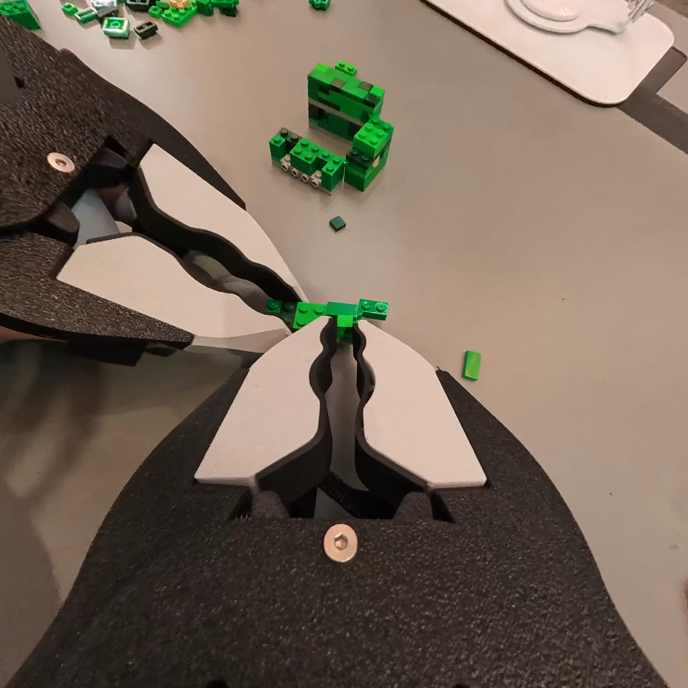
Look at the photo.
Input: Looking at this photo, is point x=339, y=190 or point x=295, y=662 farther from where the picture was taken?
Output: point x=339, y=190
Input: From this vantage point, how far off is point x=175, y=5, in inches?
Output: 9.2 inches
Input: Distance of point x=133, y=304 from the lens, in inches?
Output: 3.7 inches
